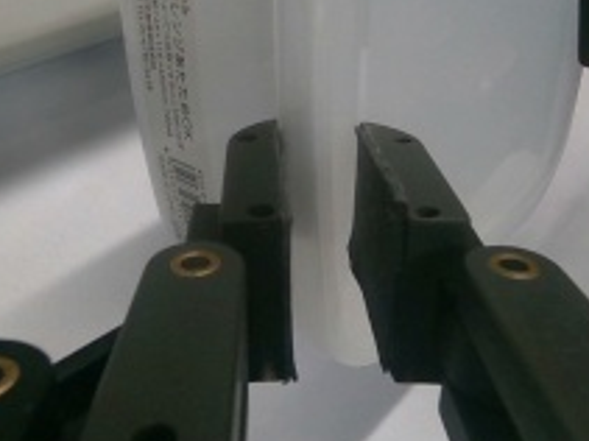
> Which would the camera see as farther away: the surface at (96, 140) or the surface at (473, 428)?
the surface at (96, 140)
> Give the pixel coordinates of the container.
(442, 34)
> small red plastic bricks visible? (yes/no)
no
